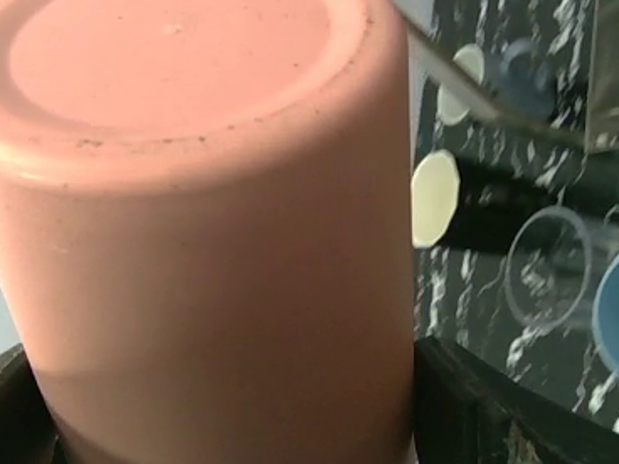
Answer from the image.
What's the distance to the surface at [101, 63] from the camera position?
The camera is 3.5 in from the surface at [101, 63].

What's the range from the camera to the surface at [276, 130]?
The camera is 3.1 in from the surface at [276, 130].

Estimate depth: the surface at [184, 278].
About 3.2 in from the camera.

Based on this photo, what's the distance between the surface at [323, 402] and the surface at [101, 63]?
I'd say 2.3 in.

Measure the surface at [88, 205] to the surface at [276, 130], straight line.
Roughly 0.9 in in a straight line.

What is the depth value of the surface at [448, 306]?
28.7 in.

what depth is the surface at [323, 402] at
Roughly 4.0 in.

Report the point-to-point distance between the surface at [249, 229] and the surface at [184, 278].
I get 0.4 in.

